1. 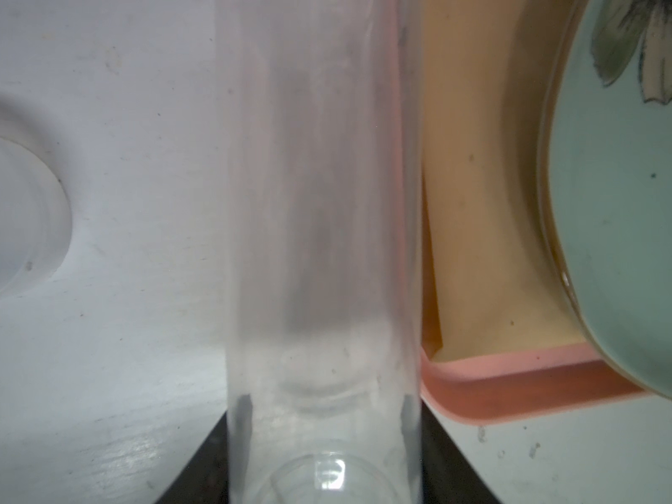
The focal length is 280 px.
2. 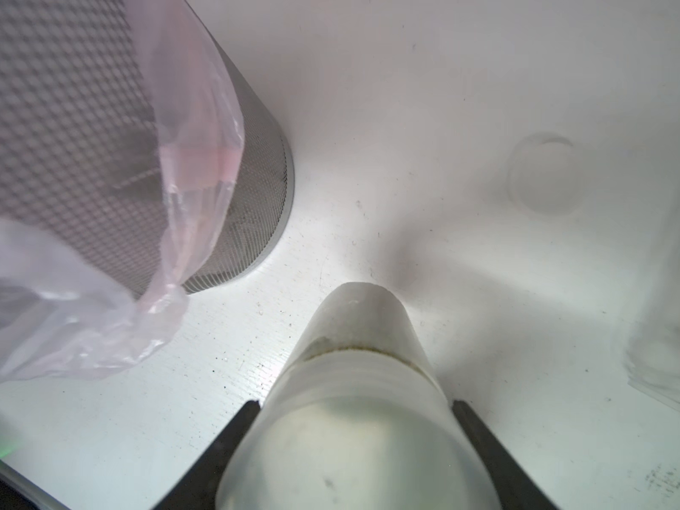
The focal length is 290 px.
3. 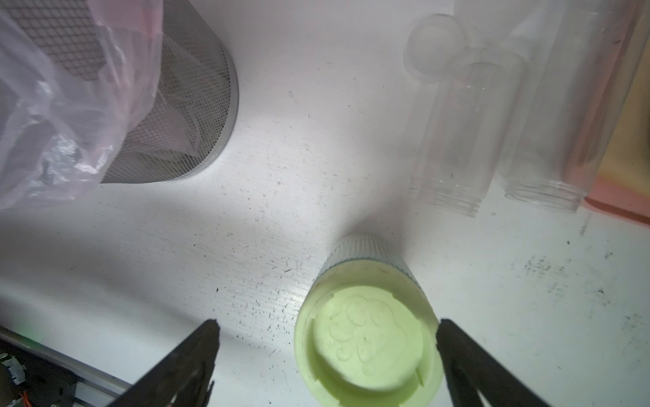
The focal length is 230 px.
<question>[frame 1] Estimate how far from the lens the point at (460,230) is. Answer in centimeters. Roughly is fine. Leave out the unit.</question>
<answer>10</answer>
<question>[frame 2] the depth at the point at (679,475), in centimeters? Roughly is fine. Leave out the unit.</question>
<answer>21</answer>
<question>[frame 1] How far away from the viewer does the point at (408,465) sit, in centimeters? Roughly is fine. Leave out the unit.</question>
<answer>8</answer>
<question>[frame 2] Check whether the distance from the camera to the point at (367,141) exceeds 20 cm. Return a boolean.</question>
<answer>True</answer>
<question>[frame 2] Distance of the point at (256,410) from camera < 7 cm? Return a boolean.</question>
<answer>False</answer>
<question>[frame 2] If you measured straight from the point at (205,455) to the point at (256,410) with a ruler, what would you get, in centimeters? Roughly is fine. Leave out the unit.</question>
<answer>2</answer>
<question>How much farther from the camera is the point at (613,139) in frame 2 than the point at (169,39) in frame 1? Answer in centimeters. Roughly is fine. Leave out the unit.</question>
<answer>12</answer>
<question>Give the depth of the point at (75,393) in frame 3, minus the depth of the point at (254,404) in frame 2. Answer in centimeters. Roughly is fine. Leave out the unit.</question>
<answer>22</answer>
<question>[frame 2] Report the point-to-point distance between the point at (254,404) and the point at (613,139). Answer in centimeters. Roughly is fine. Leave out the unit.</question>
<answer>31</answer>
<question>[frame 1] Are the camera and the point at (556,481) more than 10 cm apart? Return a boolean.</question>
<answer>True</answer>
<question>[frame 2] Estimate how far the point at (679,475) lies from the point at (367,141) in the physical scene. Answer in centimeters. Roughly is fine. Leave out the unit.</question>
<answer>35</answer>
